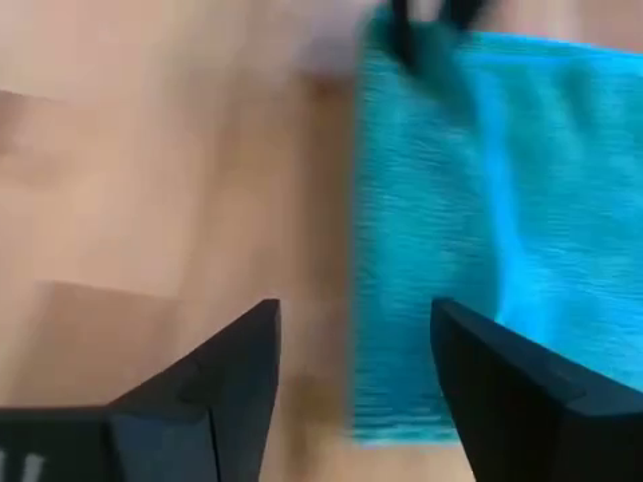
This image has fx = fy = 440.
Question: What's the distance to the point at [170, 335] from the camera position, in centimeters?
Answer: About 12.3 cm

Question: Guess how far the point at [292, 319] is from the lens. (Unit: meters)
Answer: About 0.129 m

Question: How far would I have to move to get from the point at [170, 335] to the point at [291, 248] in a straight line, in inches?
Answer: About 1.7 in

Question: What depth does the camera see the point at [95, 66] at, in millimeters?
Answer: About 159 mm

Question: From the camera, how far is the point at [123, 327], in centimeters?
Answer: About 12.3 cm

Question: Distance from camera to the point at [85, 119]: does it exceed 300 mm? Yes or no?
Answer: No

